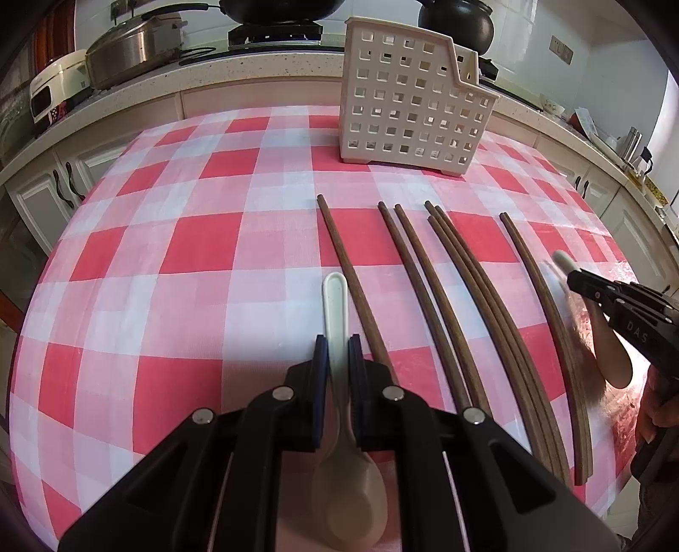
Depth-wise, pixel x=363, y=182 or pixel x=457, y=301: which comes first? pixel x=457, y=301
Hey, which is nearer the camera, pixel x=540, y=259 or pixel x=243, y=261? pixel x=243, y=261
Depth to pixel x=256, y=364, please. 12.3cm
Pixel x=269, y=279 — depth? 15.4cm
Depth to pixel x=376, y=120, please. 20.4cm
